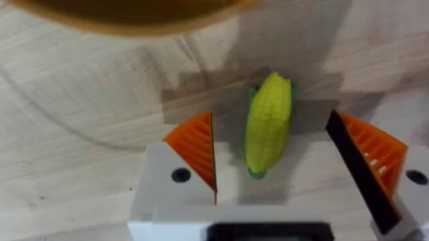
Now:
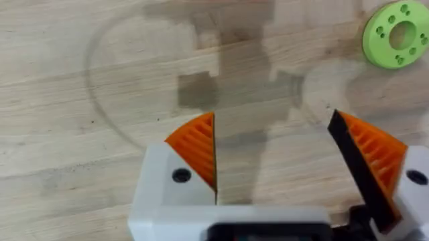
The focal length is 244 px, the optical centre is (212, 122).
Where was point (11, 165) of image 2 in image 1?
out of view
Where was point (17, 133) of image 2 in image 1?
out of view
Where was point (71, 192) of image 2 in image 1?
out of view
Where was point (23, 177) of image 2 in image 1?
out of view
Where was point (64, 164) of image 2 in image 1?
out of view
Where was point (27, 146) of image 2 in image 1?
out of view
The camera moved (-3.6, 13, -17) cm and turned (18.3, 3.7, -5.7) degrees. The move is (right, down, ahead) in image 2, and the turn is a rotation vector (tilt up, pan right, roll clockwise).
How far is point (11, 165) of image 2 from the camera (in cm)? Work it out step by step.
Same point in image 1: out of view, so can't triangulate
Depth by eye ≈ 36.0 cm
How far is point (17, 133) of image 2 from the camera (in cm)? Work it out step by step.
Same point in image 1: out of view, so can't triangulate
Depth by eye ≈ 34.5 cm
